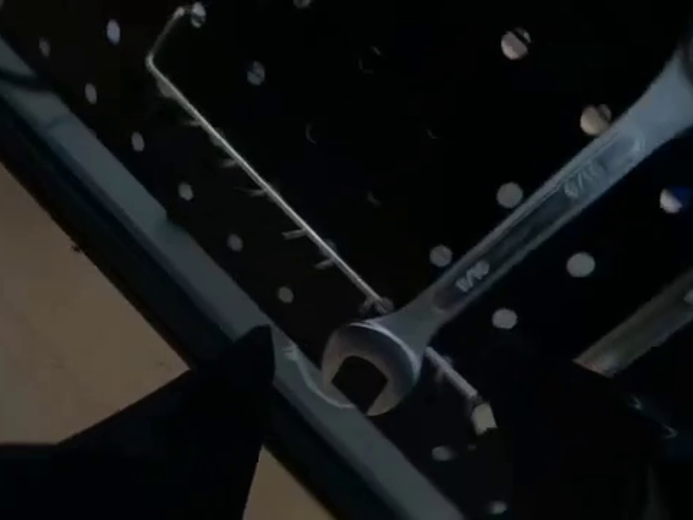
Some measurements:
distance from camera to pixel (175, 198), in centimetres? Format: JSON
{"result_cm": 21.0}

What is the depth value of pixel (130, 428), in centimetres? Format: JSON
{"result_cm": 6.0}

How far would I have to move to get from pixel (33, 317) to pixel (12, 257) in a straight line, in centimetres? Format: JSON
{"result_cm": 3.1}

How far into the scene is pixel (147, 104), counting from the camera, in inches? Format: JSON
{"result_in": 7.8}

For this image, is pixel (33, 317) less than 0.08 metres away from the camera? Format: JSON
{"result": false}

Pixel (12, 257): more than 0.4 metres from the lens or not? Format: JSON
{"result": false}

